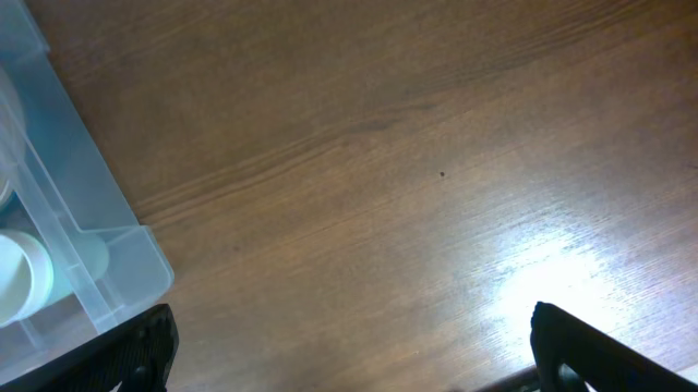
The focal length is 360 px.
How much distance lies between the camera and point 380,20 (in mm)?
362

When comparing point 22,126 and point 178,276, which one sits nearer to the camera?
point 22,126

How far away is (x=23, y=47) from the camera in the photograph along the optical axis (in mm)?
361

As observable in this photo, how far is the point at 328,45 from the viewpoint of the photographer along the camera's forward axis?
1.195 feet

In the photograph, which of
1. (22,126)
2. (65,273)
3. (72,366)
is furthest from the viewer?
(22,126)

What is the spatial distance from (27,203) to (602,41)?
533 mm

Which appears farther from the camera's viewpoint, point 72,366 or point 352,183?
point 352,183

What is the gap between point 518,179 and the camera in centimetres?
37.2

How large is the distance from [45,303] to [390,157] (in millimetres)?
326

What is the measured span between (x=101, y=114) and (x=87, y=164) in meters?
0.055

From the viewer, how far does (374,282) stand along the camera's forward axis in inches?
14.99

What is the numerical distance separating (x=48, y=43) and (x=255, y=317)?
0.362 m

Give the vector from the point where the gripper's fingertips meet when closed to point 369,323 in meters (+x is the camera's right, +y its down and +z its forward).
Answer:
(0.025, 0.105, 0.289)

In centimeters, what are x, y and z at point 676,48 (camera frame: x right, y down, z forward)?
(34.0, -15.1, 36.2)

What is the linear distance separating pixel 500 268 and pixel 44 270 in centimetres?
41.6

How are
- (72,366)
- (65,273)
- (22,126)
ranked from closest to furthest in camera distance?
(72,366) → (65,273) → (22,126)

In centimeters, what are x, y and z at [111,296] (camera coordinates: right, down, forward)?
(-25.0, 10.9, 37.5)

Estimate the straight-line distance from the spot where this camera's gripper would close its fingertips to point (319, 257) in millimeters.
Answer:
288

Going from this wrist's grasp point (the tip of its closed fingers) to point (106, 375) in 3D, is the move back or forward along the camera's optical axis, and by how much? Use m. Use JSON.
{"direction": "back", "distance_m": 0.026}

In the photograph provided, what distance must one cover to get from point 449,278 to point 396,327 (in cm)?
7.9

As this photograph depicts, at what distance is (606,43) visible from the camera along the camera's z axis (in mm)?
362

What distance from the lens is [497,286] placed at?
0.380 meters

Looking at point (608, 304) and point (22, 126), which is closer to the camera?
point (22, 126)

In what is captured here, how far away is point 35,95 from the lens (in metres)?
0.365

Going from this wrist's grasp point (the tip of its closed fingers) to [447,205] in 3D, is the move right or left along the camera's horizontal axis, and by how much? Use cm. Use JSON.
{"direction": "right", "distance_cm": 10.8}

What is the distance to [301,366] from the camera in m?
0.387

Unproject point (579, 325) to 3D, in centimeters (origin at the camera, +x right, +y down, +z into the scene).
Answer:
(5.2, 2.9, 7.8)
